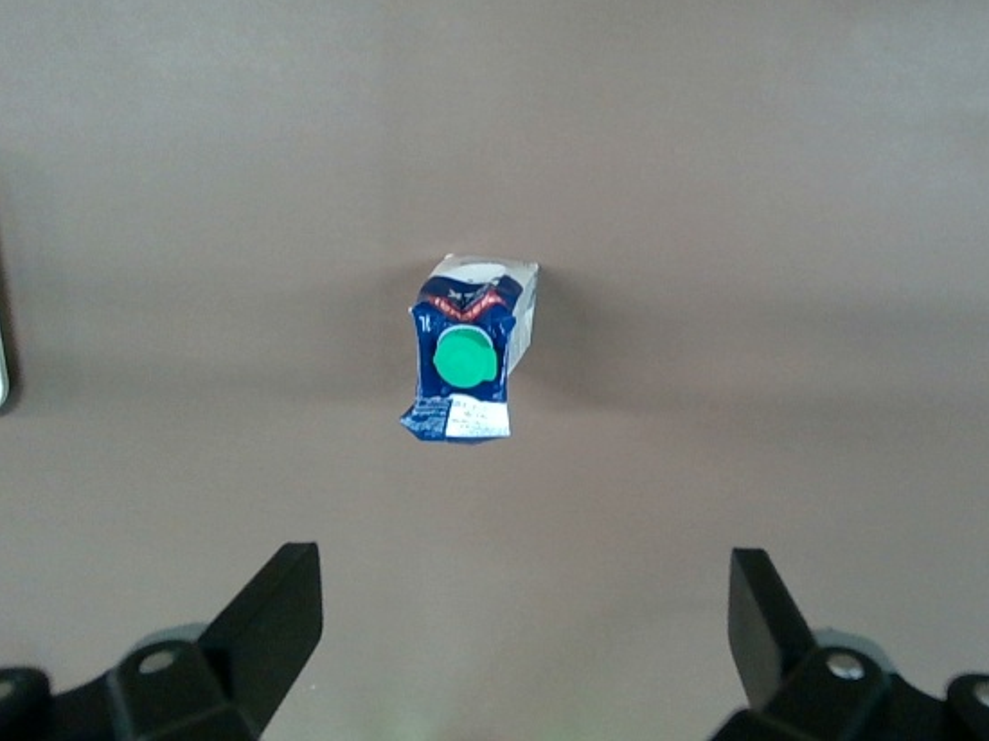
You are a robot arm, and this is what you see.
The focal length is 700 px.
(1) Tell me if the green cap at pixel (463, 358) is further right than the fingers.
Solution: No.
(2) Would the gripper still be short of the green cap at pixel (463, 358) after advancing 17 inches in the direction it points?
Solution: No.
